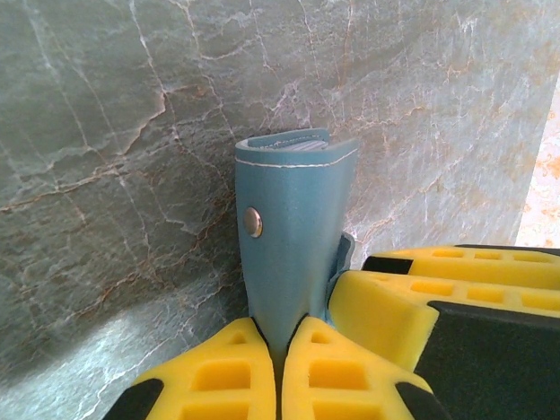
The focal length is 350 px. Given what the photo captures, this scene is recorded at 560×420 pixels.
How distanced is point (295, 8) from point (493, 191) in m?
0.327

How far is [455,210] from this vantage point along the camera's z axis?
0.284 meters

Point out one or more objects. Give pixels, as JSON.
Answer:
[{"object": "credit cards", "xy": [294, 147]}]

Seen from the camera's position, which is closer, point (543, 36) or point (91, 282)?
point (91, 282)

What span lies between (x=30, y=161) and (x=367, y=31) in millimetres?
130

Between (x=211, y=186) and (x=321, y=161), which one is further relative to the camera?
(x=211, y=186)

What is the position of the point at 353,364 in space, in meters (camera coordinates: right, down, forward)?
(0.014, 0.031, 0.070)

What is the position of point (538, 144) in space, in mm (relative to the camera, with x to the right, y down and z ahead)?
(343, -86, 471)

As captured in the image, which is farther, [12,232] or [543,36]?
[543,36]

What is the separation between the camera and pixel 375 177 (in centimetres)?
17.8

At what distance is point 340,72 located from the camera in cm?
13.9

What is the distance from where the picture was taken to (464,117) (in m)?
0.249

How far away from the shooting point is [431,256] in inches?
4.85

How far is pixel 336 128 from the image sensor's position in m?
0.145

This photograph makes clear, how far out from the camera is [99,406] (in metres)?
0.097

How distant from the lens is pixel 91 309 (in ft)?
0.291

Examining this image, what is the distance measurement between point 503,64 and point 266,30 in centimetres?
26.4

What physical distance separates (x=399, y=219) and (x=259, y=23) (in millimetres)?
144
